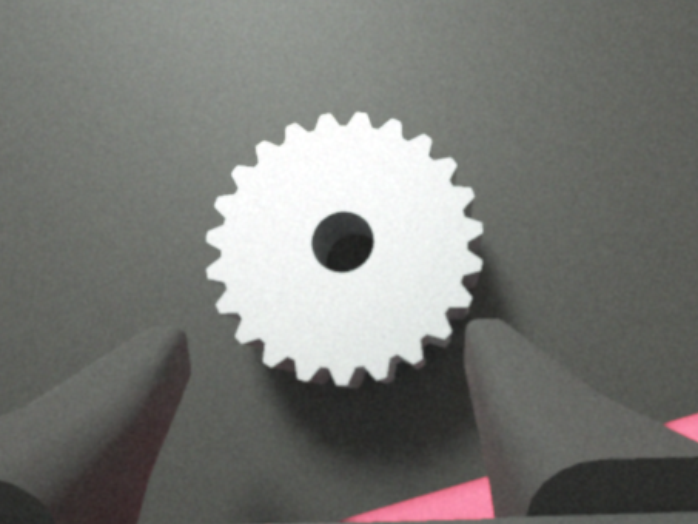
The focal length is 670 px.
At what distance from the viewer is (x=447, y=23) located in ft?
0.556

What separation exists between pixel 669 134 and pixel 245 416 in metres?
0.119

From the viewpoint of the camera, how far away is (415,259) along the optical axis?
13.7cm

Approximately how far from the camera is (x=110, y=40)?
18.2 centimetres

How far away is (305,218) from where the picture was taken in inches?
5.61

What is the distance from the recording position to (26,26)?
0.186m

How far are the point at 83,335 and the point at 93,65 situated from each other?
0.234 ft

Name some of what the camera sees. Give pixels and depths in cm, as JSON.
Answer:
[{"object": "gear", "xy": [332, 207], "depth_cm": 14.2}]

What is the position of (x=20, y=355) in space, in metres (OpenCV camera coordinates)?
(-0.077, 0.022, 0.166)

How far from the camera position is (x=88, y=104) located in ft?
0.585

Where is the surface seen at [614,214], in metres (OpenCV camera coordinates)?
(0.062, -0.011, 0.153)

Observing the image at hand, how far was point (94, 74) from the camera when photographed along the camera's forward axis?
18.0cm

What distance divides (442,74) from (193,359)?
0.302ft

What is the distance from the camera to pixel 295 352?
137mm
